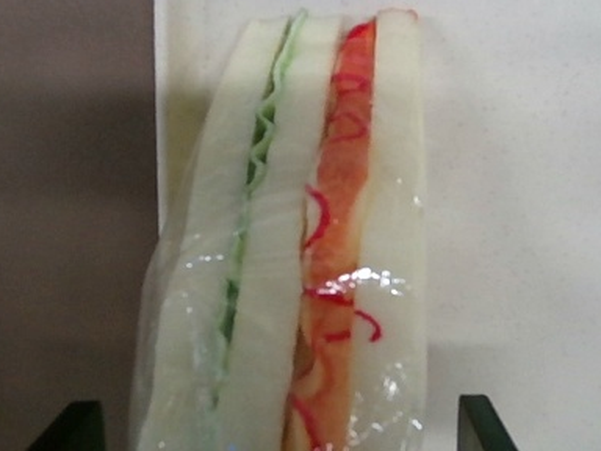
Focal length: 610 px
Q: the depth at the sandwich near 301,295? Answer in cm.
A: Approximately 11.6 cm
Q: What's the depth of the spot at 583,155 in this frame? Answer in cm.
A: Approximately 16.8 cm
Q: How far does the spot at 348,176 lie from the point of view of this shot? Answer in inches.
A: Approximately 5.1 in
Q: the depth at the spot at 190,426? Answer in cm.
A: Approximately 10.9 cm
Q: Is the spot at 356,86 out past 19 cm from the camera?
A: No
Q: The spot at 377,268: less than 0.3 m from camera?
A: Yes
